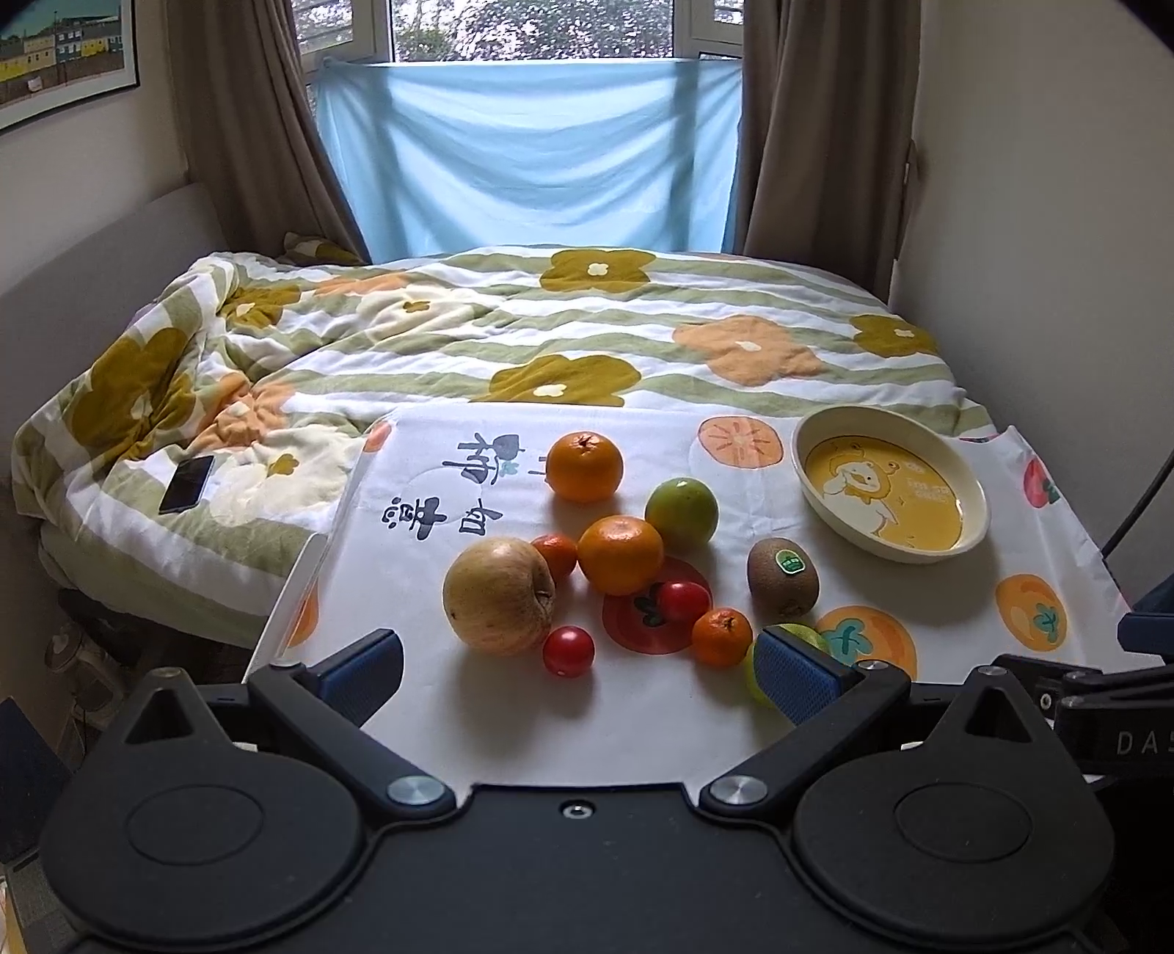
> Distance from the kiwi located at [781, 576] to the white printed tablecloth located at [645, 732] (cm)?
It's about 13.4cm.
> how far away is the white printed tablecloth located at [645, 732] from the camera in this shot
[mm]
Somewhere near 304mm.
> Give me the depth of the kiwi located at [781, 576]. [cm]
I'd estimate 34.3cm.
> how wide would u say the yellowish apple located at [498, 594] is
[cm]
Best guess: 6.9cm.
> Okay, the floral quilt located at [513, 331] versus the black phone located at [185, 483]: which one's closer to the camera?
The black phone, by the look of it.
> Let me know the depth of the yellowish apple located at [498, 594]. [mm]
Estimated at 306mm.
